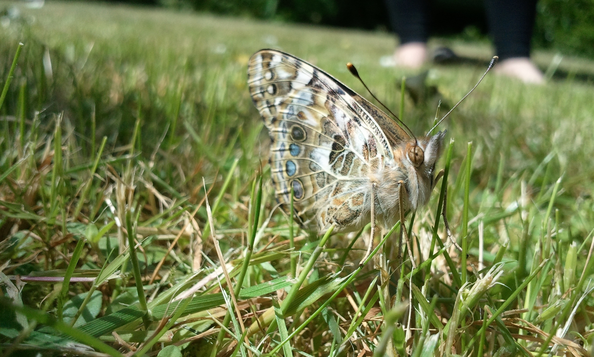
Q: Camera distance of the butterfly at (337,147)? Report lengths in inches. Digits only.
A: 3.1
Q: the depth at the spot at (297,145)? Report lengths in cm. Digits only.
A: 8.5
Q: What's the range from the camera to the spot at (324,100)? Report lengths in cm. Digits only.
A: 8.1
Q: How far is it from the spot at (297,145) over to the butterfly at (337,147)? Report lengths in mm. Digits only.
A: 8
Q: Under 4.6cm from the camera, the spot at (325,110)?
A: No
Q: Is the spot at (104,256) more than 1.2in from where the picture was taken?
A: Yes
